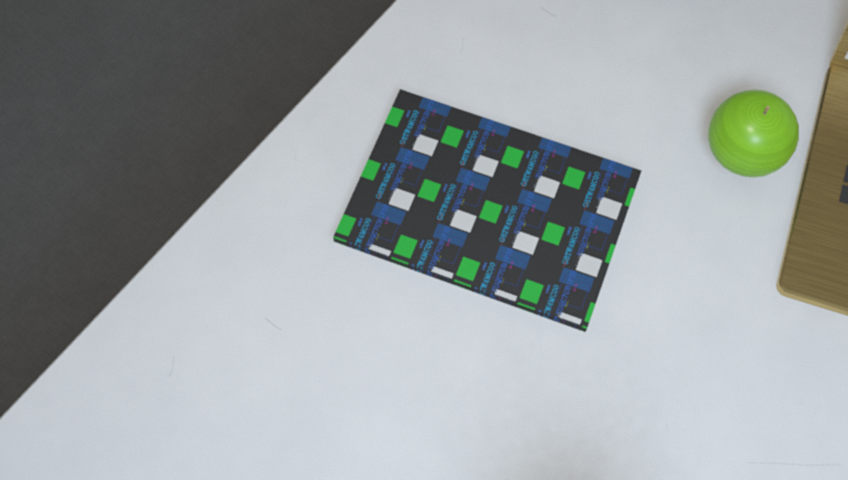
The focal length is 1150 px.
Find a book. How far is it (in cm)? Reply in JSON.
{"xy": [490, 209], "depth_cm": 92.6}
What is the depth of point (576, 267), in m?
0.907
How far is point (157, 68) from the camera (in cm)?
171.4
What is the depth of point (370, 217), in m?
0.923
